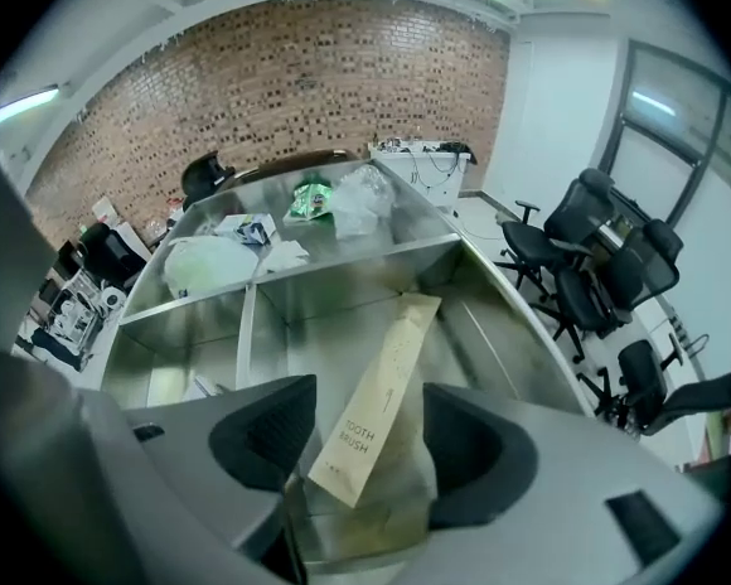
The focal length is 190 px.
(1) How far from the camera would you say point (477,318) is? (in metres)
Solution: 0.190
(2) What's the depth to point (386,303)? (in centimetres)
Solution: 22.9
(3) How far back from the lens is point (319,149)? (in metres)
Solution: 1.665
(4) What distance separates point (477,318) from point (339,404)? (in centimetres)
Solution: 16.9
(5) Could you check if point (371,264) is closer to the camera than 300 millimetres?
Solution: Yes
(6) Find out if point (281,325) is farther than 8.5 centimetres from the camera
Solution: Yes
